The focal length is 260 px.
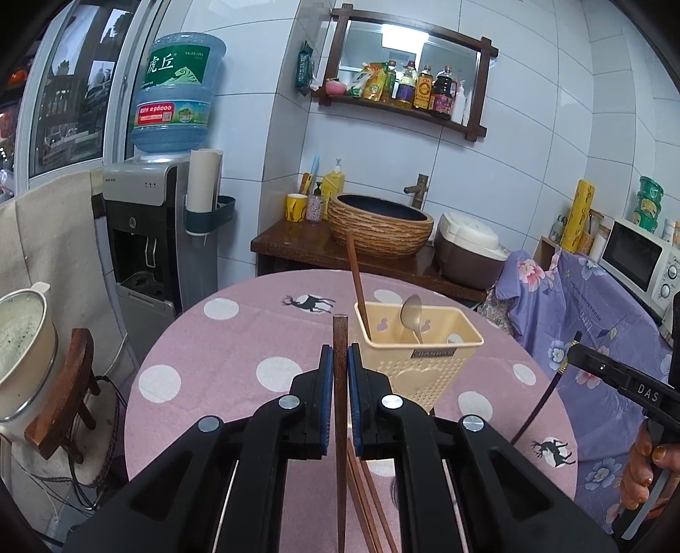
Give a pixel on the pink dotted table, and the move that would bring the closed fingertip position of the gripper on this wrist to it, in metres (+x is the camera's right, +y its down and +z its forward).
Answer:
(238, 340), offset (-0.169, 0.056, 0.271)

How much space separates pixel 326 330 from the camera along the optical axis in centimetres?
47.2

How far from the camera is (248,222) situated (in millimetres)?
828

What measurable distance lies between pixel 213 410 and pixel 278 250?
1.891 feet

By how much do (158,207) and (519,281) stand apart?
3.599 ft

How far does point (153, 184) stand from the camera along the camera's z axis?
49.8cm

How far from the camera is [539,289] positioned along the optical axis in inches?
27.48

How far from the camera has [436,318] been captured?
0.31 metres

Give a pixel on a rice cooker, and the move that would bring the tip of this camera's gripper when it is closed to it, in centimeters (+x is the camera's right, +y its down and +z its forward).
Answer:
(467, 251), offset (36.8, -13.3, 55.8)

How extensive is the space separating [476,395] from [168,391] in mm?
481

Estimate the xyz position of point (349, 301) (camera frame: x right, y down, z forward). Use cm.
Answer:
(1.9, 3.6, 57.2)

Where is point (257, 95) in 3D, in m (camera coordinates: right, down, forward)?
(-0.259, -0.593, 0.623)

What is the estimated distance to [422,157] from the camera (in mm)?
1005

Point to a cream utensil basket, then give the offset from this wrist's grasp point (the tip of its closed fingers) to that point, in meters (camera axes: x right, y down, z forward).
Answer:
[419, 362], offset (0.080, 0.043, 0.118)

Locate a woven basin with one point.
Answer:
(380, 225)

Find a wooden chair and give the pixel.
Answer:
(63,395)

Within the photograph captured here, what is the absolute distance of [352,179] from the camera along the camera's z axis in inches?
43.02

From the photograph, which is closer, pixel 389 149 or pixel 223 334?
pixel 223 334

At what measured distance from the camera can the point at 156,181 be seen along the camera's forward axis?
495mm

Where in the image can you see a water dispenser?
(148, 238)

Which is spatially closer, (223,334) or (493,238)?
(223,334)

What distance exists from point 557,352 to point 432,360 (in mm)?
940

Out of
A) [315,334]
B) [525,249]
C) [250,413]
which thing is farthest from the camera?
[525,249]
